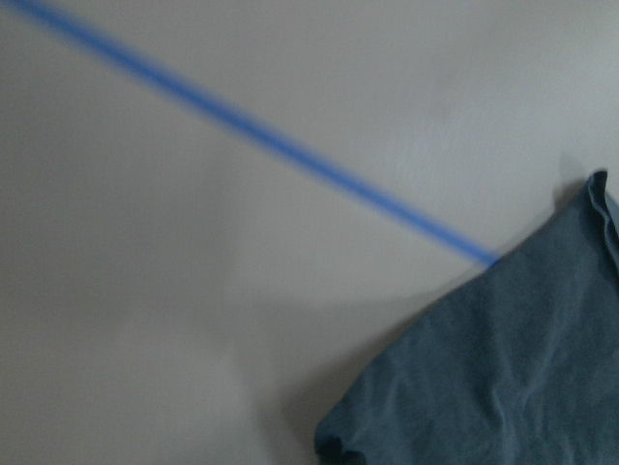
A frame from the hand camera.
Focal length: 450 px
As far as I can tell, the surface at (103,154) is 0.19 meters from the camera.
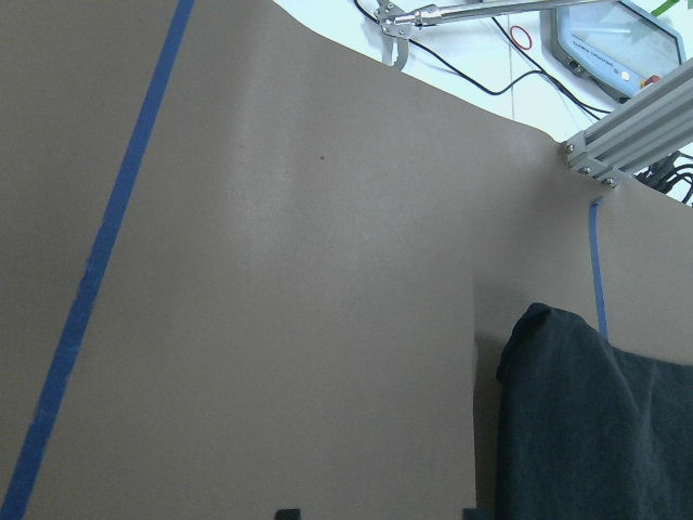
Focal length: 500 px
As far as I can tell, the surface at (151,258) is 0.29 meters from the camera.
